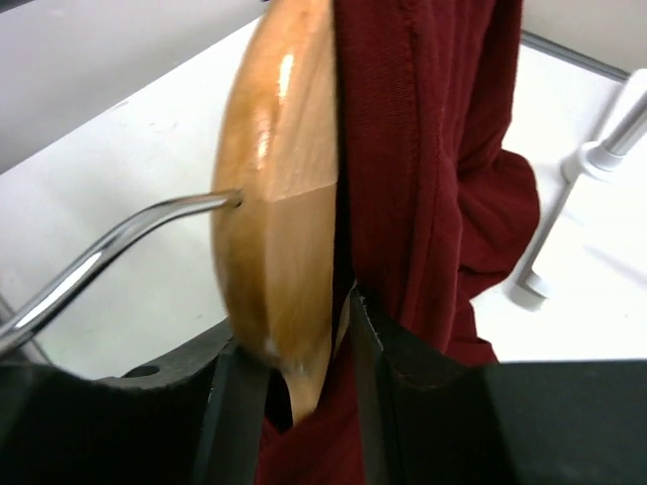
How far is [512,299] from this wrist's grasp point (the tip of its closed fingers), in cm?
28.5

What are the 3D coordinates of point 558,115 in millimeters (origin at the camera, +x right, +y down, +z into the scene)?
(292, -163, 496)

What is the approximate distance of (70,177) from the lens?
1.570 ft

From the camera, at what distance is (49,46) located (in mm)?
488

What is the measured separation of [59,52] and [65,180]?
16.9 cm

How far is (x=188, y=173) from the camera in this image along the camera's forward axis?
1.550 ft

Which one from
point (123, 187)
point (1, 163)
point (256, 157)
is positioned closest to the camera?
point (256, 157)

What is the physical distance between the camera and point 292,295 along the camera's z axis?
0.310 ft

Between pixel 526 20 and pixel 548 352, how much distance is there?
1.675 feet

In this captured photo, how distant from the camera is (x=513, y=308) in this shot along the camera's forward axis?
0.364 metres

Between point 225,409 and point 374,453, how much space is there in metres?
0.033

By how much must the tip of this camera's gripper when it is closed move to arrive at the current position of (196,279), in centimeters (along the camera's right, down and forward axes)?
(-12.3, 1.4, 24.7)

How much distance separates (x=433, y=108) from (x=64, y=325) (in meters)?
0.405

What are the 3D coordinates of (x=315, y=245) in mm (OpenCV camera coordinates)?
(-2, 0, 100)

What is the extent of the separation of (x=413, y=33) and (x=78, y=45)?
57.9 centimetres

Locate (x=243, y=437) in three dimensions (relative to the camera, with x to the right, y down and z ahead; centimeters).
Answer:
(-2.0, 4.8, 9.9)

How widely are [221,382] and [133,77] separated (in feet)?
2.071

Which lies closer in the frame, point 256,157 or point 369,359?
point 256,157

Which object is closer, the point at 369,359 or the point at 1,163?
the point at 369,359

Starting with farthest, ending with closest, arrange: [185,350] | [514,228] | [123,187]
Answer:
[123,187] → [514,228] → [185,350]

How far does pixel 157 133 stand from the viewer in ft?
1.681

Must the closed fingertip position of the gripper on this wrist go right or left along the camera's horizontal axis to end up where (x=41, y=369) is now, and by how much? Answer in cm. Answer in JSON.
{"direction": "left", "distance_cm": 2.1}

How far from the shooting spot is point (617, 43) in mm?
537

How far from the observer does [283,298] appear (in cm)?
9.0

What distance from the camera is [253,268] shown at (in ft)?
0.253

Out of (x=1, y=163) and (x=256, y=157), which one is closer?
(x=256, y=157)

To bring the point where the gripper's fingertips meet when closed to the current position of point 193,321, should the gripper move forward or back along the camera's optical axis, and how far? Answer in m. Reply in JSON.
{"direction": "forward", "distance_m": 0.222}
